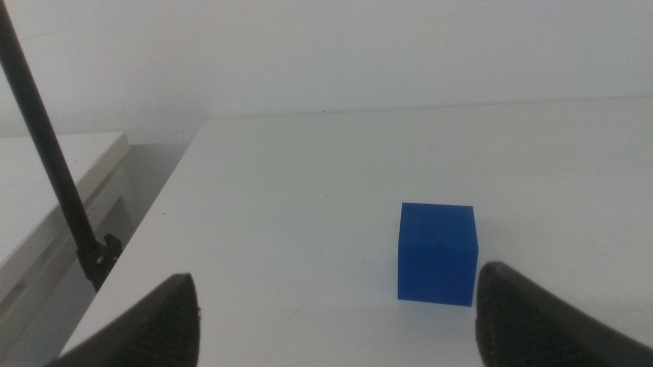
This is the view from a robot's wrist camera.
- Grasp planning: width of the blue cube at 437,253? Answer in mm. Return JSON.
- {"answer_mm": 50}
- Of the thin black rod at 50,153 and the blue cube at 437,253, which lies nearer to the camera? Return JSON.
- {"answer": "blue cube"}
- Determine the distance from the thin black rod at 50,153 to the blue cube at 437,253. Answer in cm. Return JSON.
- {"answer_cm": 34.5}
